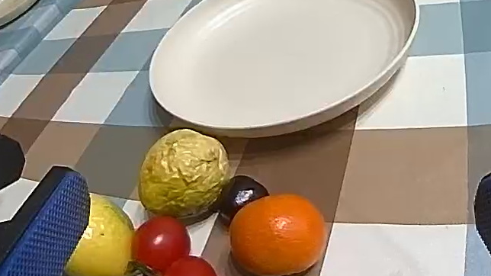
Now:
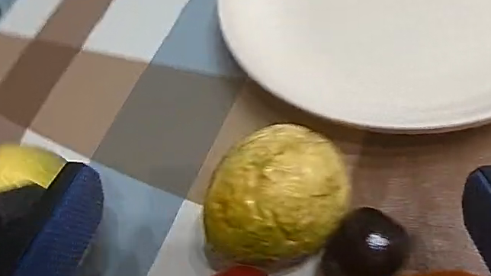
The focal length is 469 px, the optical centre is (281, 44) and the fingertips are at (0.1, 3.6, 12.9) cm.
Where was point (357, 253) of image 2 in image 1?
[233, 199]
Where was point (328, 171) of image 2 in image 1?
[213, 148]
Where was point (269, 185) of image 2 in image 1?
[175, 153]
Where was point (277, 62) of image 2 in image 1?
[189, 108]
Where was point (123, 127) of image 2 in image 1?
[84, 165]
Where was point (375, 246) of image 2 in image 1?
[245, 196]
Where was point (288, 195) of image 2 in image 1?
[187, 158]
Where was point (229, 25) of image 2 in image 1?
[157, 89]
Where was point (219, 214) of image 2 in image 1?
[147, 176]
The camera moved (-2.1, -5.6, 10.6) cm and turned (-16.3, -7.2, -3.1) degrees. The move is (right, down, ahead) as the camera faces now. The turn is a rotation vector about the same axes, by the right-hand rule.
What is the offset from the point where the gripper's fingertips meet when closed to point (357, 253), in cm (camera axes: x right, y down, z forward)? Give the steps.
Same point in image 1: (233, 199)
Lens distortion: significant, but it mostly cancels in the depth
Without the rotation = (233, 199) rotated by (16.3, 7.2, 3.1) degrees = (289, 59)
Parallax in y = 59 - 253 = -194 px
Pixels from centre = 59 - 44 = 15 px
Depth = (focal length · move down - pixels from centre · move ahead) / parallax = (469 · (-5.6) - 15 · 10.6) / (-194) = (-2626.4 - 159) / (-194) = -2785.4 / (-194) = 14.4 cm
Right of the camera ≈ 2.5 cm
Down from the camera ≈ 7.0 cm
From the fingertips = (right, down, depth) - fingertips = (2.5, 7.0, 14.4) - (0.1, 3.6, 12.9) = (2.4, 3.4, 1.5) cm
Would closing now pinch that exact spot? no
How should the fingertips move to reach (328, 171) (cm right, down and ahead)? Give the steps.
Same point in image 1: (213, 148)
Lens distortion: small
Without the rotation = (213, 148) rotated by (16.3, 7.2, 3.1) degrees = (272, 10)
Parallax in y = 10 - 171 = -161 px
Pixels from centre = 10 - 44 = -34 px
Depth = (focal length · move down - pixels from centre · move ahead) / parallax = (469 · (-5.6) - (-34) · 10.6) / (-161) = (-2626.4 - (-360.4)) / (-161) = -2266 / (-161) = 14.1 cm
Right of the camera ≈ 1.5 cm
Down from the camera ≈ 4.0 cm
From the fingertips = (right, down, depth) - fingertips = (1.5, 4.0, 14.1) - (0.1, 3.6, 12.9) = (1.4, 0.4, 1.2) cm
Would closing now pinch that exact spot? maybe
